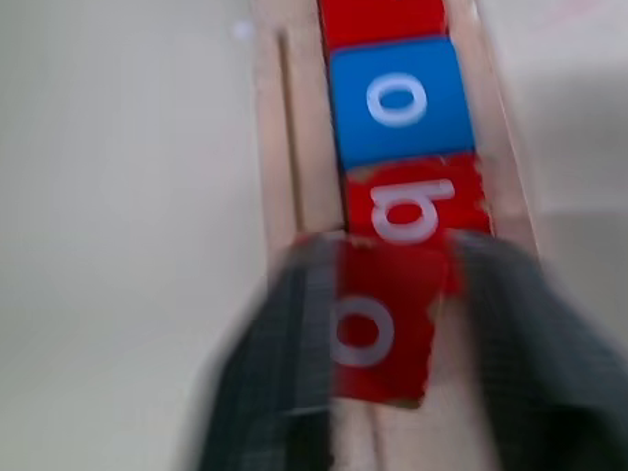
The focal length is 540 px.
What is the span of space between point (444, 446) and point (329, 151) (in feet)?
0.225

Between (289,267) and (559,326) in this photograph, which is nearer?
(559,326)

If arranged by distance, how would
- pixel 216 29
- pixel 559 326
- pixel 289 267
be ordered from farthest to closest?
1. pixel 216 29
2. pixel 289 267
3. pixel 559 326

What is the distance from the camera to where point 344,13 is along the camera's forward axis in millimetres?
134

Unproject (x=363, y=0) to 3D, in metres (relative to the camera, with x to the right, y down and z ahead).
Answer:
(0.013, -0.060, 0.134)

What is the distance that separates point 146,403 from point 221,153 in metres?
0.061

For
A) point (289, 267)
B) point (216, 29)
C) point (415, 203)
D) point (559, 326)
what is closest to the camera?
point (559, 326)

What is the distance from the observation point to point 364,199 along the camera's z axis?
0.389ft

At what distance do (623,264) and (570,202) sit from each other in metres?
0.017

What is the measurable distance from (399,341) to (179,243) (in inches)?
2.45

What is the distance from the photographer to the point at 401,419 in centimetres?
10.8

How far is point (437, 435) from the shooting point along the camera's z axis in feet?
0.347

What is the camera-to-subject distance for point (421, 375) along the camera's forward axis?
98mm

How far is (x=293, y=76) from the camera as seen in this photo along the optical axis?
0.136 m

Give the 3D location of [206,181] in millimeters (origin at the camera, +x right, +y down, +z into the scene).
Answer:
(-26, -13, 134)

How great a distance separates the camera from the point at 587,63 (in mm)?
125

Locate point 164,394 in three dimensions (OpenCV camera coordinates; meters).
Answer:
(-0.032, 0.035, 0.121)

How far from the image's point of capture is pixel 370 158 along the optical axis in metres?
0.121

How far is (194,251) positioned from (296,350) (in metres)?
0.067

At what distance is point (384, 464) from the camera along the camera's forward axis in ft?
0.350

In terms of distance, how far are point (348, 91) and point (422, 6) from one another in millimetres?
30

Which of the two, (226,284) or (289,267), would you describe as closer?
(289,267)
